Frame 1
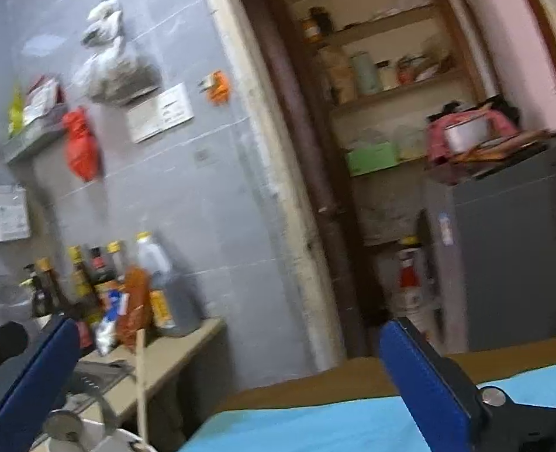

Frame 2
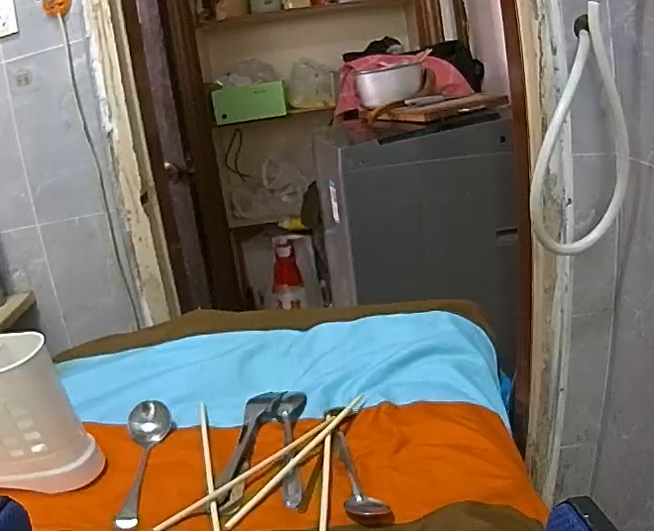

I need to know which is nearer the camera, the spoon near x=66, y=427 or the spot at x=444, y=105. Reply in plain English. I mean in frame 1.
Pretty sure it's the spoon near x=66, y=427.
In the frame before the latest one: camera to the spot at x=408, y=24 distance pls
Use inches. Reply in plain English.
Estimated at 66in.
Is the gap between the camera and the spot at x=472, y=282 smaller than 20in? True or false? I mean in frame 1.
False
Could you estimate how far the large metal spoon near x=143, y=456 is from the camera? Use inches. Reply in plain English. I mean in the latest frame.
Roughly 20in.
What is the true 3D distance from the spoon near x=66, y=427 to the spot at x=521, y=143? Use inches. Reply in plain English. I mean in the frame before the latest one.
Around 50in.
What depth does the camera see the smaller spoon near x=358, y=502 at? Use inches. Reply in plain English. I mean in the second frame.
Close to 17in.
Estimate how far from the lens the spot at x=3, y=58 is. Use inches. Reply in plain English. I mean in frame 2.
35in.
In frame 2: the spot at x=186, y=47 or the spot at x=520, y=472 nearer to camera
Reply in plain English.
That would be the spot at x=520, y=472.
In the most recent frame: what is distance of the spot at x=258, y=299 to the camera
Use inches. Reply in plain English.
I'd estimate 94in.
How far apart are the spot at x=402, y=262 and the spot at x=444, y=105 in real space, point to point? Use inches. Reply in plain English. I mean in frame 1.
It comes to 35in.
